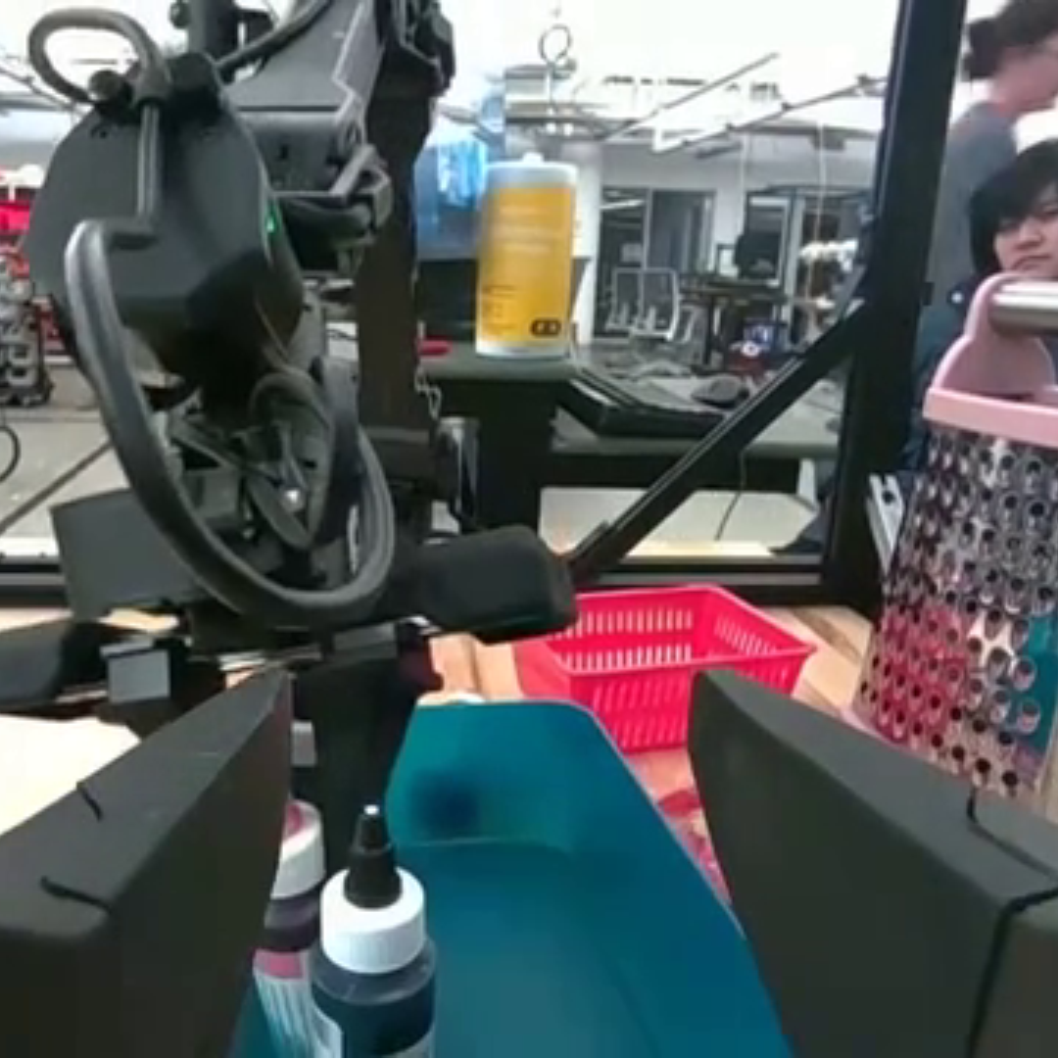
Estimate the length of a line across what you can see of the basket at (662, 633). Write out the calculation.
True size ~ 15.5 cm
Edge pixels: (522, 676), (804, 662)
Apparent size = sqrt((804 - 522)**2 + (676 - 662)**2) = 282 px
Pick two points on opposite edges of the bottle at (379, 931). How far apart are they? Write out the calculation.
True size ~ 2.6 cm
Edge pixels: (321, 931), (424, 931)
Apparent size = 424 - 321 = 103 px
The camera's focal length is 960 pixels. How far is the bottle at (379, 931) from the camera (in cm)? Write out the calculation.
Distance from the camera = focal length * true size / apparent size = 960 * 2.6 / 103 = 24.2 cm
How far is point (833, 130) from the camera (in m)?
4.58
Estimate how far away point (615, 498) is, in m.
1.10
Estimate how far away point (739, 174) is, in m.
4.67
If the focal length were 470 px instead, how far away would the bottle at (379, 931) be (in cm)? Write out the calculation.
Distance from the camera = focal length * true size / apparent size = 470 * 2.6 / 103 = 11.9 cm
